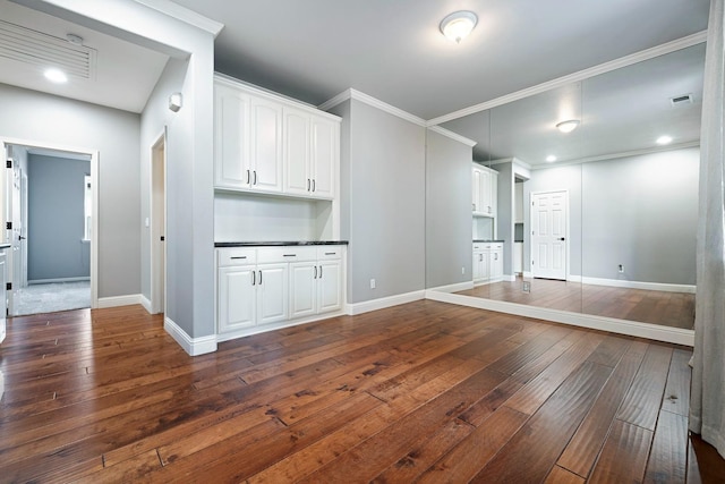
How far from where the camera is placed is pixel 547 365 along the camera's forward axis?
2258 mm

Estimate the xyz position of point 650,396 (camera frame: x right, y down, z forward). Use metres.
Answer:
(1.71, 0.91, 1.82)

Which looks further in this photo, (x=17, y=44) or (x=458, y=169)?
(x=458, y=169)

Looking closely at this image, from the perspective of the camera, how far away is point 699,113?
107 inches

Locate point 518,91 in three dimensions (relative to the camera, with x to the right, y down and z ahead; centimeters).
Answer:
(185, -179, 365)

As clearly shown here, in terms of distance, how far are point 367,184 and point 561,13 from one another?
2337mm

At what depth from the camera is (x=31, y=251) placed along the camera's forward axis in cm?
615

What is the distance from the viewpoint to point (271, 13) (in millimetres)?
2375

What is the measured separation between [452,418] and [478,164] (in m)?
3.65

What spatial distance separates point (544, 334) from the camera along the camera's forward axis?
2.96 meters

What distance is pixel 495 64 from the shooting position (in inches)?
121

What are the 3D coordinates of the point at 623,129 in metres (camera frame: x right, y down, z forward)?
(2.88, -1.24, 3.38)

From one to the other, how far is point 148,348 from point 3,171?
3.01 m

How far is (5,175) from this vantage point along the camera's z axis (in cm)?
353

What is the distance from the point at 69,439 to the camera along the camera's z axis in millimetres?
1423

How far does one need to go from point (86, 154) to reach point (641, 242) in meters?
6.72

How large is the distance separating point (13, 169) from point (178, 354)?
356 cm

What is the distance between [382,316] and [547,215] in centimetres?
248

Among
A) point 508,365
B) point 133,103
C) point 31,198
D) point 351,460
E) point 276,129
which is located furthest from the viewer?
point 31,198

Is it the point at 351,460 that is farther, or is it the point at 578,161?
the point at 578,161

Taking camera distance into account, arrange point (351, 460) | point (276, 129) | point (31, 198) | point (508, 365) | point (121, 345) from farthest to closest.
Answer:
point (31, 198)
point (276, 129)
point (121, 345)
point (508, 365)
point (351, 460)

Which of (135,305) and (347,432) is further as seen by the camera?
(135,305)

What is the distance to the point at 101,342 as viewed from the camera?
2.72 m
